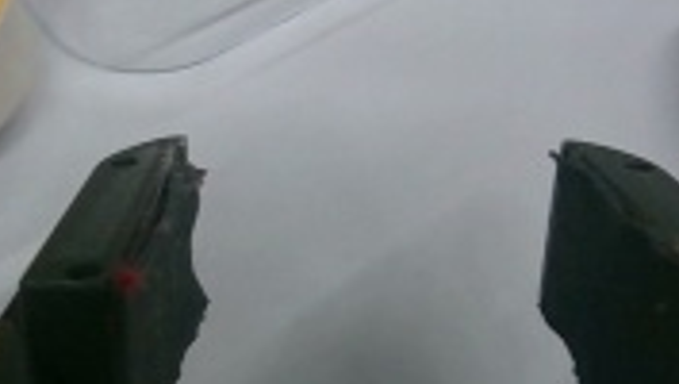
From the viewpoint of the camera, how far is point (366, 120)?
0.491 ft

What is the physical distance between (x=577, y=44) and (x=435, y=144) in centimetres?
3.8

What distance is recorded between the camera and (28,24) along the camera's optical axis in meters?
0.152

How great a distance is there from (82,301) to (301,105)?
87 millimetres

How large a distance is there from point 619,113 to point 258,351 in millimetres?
80

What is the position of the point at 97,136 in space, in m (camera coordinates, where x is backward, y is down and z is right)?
(-0.143, -0.010, -0.042)

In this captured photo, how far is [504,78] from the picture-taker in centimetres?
15.7

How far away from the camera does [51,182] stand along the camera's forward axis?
13.8 centimetres

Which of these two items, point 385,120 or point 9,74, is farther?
point 385,120

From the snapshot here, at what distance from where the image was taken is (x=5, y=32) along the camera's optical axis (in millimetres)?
121

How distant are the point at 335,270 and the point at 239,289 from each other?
16 mm

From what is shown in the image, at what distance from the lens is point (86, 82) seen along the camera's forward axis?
0.149 metres

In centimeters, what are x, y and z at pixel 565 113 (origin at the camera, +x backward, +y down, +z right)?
(-15.4, -1.4, 4.1)

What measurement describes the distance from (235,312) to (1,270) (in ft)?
0.124

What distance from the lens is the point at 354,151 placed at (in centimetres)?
14.6

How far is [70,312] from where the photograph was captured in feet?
0.224

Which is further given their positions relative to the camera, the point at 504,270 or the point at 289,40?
the point at 289,40

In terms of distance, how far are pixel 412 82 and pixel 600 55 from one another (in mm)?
38

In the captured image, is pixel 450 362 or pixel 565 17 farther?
pixel 565 17

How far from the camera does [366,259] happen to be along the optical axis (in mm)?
136

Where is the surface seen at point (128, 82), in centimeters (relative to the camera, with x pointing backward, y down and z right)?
(-15.0, -2.0, -3.8)
